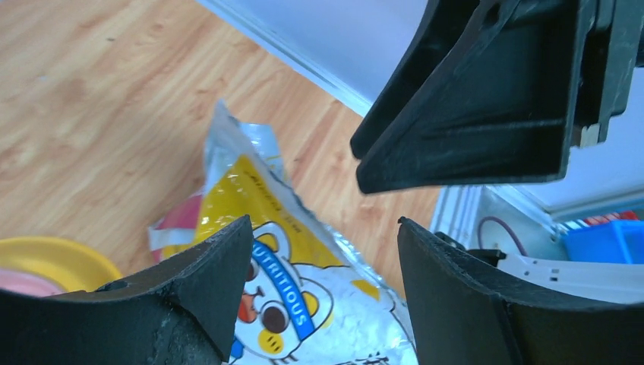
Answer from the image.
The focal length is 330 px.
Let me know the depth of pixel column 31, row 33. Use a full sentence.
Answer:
In camera coordinates, pixel column 31, row 33 has a depth of 17 in.
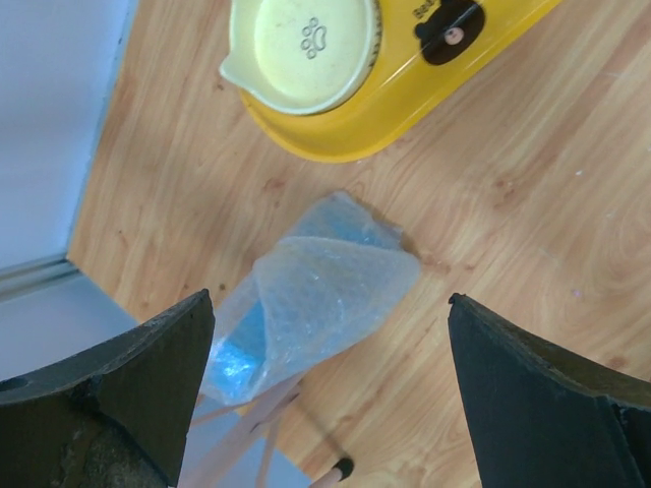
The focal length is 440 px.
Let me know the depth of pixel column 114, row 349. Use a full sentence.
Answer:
In camera coordinates, pixel column 114, row 349 has a depth of 4 in.
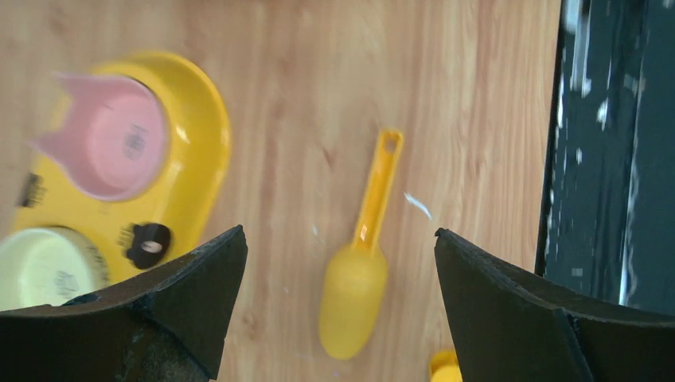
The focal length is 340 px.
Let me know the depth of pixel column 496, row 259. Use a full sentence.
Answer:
In camera coordinates, pixel column 496, row 259 has a depth of 4 in.
